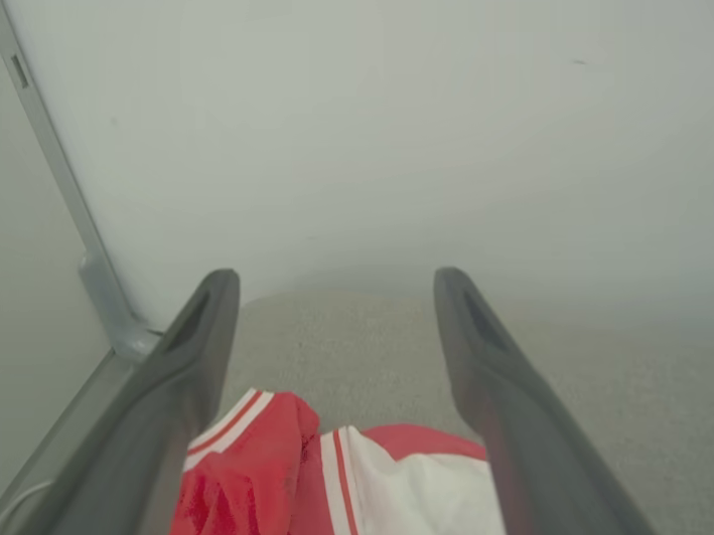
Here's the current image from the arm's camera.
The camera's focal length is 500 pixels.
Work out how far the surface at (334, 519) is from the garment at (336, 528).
5 millimetres
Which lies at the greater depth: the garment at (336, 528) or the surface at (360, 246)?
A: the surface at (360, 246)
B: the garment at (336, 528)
A: the surface at (360, 246)
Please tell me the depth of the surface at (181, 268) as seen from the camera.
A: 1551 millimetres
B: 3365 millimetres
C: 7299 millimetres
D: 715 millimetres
D: 715 millimetres
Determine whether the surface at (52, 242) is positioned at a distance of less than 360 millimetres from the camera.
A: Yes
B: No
B: No
